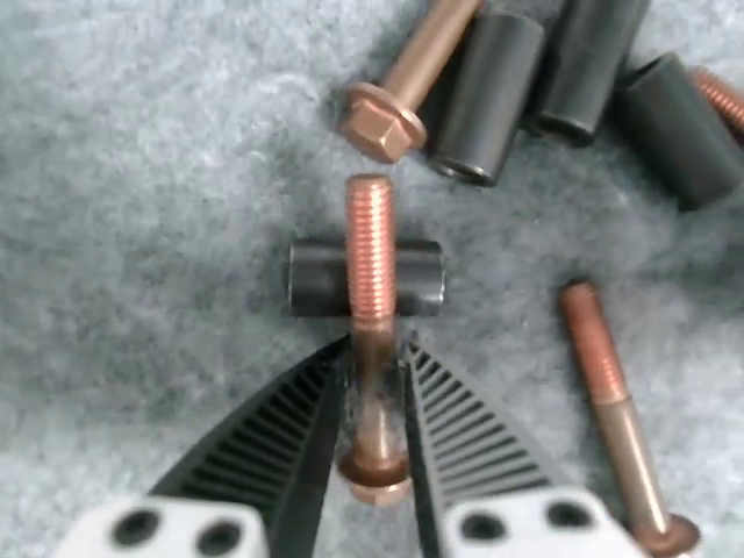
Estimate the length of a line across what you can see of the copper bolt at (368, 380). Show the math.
True span ≈ 7.5 cm
Opposite edges: (357, 176), (376, 504)
Span in pixels = √((376 - 357)² + (504 - 176)²) = 329 px
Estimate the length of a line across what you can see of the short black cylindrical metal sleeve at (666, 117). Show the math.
True span ≈ 3.8 cm
Opposite edges: (635, 72), (721, 196)
Span in pixels = √((721 - 635)² + (196 - 72)²) = 151 px
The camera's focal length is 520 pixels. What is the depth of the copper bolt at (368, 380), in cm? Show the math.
Depth = focal length × true span / span in pixels = 520 × 7.5 / 329 = 11.9 cm
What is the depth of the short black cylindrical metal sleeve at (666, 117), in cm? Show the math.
Depth = focal length × true span / span in pixels = 520 × 3.8 / 151 = 13.1 cm
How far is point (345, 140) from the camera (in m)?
0.134
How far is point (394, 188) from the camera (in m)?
0.137
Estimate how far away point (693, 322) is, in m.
0.151
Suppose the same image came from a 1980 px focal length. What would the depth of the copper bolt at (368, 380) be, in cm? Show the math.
Depth = focal length × true span / span in pixels = 1980 × 7.5 / 329 = 45.1 cm
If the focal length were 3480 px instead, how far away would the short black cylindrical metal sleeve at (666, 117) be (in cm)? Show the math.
Depth = focal length × true span / span in pixels = 3480 × 3.8 / 151 = 87.6 cm
